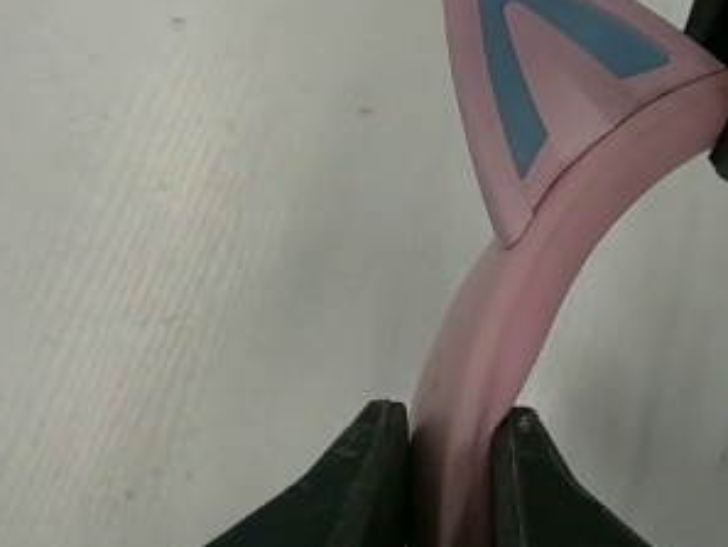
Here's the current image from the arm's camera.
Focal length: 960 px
true distance the point at 87,40 to the point at 265,521: 23.4 centimeters
camera-to-point at 359,403 distance: 29.1 centimeters
line length the point at 359,403 to the point at 175,410: 5.3 centimeters
